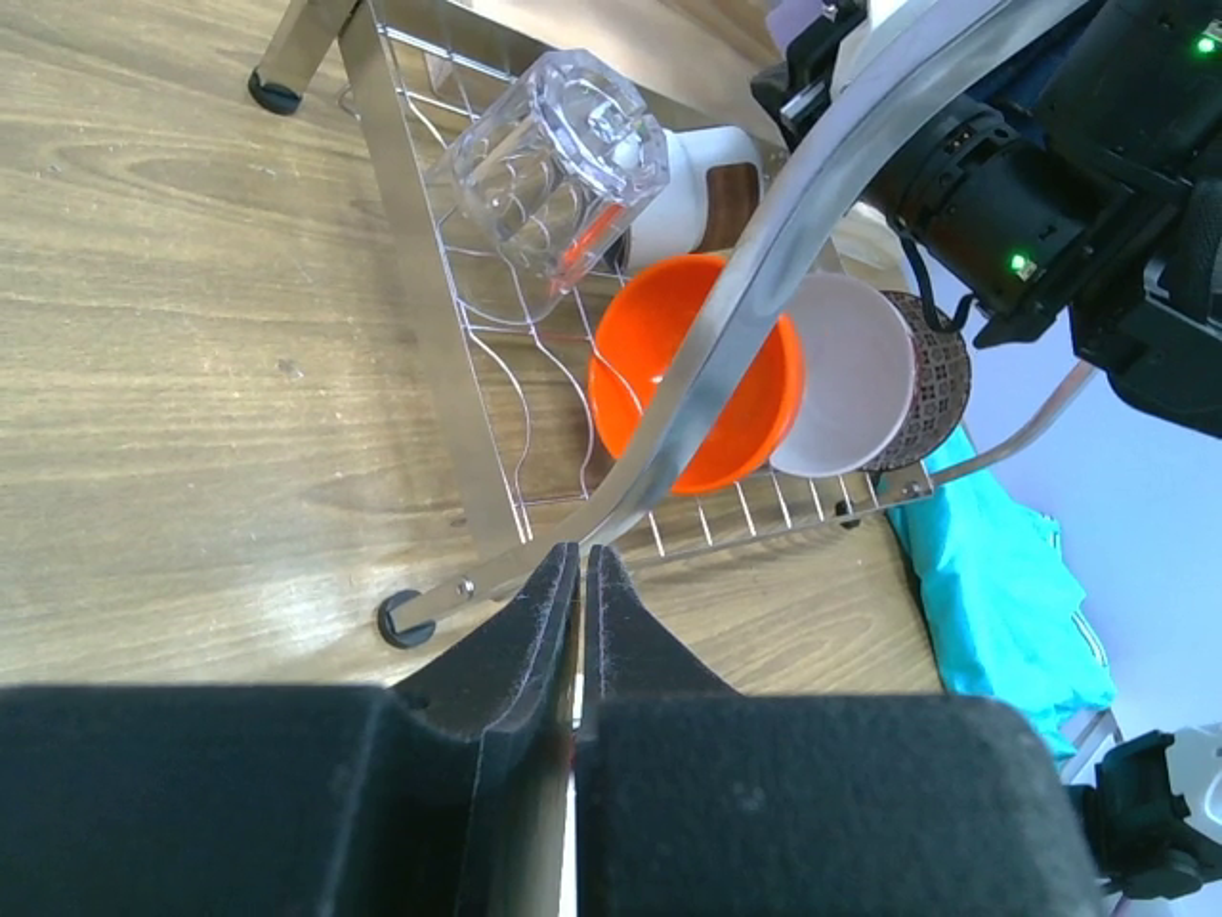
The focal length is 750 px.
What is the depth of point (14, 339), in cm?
25.3
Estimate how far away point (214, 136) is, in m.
0.33
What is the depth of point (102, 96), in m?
0.30
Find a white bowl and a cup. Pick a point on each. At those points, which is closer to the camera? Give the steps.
White bowl: pixel (854, 335), depth ≈ 39.7 cm
Cup: pixel (548, 176), depth ≈ 30.1 cm
Depths: 30.1 < 39.7
Closer: cup
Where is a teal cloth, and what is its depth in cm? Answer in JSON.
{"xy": [1016, 640], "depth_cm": 63.9}
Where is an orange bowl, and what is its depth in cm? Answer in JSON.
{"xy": [642, 329], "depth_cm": 39.5}
